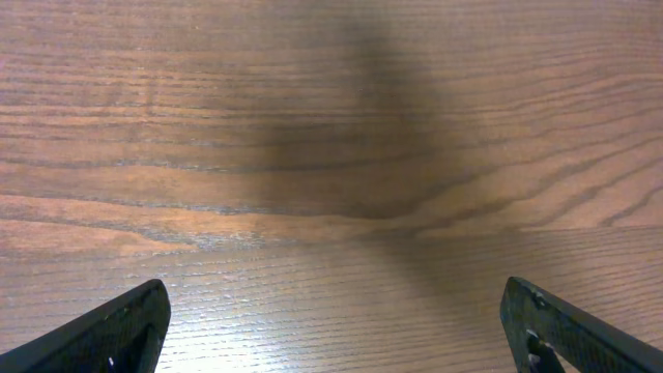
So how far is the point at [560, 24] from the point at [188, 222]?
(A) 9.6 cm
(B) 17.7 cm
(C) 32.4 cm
C

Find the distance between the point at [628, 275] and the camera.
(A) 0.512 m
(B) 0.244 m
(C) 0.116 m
B

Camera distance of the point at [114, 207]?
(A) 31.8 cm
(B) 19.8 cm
B

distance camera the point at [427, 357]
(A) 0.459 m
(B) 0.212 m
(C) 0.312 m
B

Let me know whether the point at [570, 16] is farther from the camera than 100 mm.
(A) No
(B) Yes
B

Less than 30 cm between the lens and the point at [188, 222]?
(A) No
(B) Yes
B

